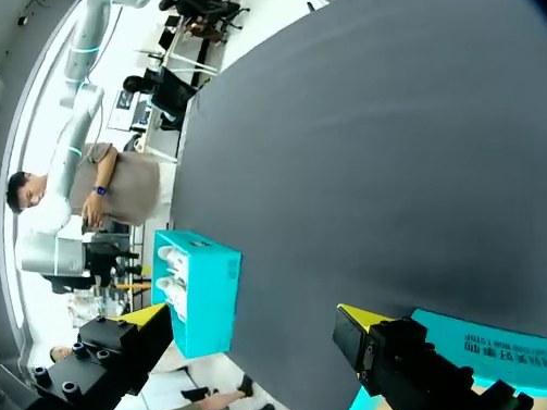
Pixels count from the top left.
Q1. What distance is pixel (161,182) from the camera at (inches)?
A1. 44in.

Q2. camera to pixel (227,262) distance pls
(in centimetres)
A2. 53cm.

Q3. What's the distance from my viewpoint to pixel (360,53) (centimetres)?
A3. 35cm.

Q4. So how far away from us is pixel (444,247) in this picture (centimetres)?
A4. 24cm.

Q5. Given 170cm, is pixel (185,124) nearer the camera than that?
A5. Yes.

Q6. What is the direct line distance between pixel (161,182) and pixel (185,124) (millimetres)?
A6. 333mm.

